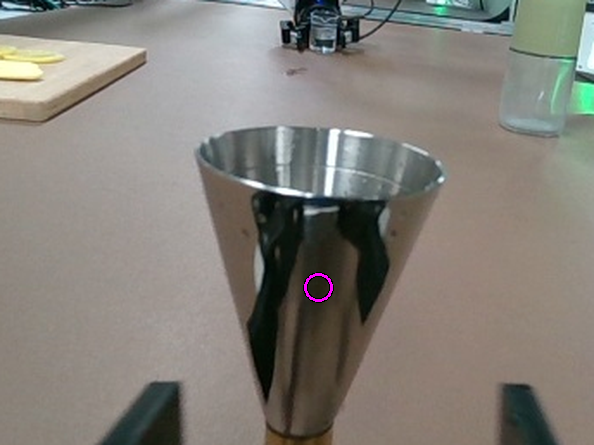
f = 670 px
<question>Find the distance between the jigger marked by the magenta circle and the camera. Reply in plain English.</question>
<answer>Roughly 11.5 centimetres.</answer>
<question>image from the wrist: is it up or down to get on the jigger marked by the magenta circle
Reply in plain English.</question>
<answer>Up from the camera's view.</answer>
